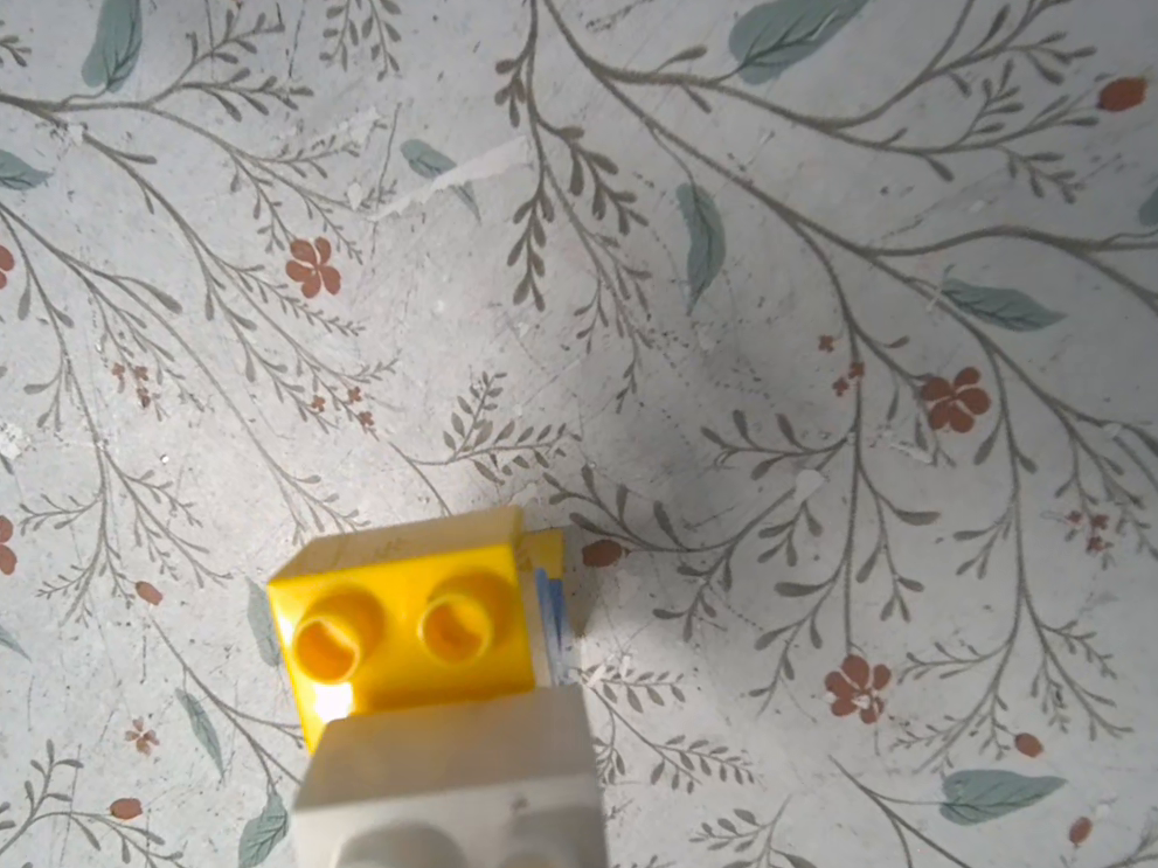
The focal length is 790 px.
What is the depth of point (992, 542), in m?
0.205
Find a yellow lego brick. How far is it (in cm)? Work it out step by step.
Pixel: (403, 619)
Opposite edges: (283, 652), (525, 586)
Apparent size = √((525 - 283)² + (652 - 586)²) = 251 px
Physical size ≈ 3.1 cm
Distance from the camera = focal length × physical size / apparent size = 790 × 3.1 / 251 = 9.8 cm
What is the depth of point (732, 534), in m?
0.210
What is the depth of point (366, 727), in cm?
9.5
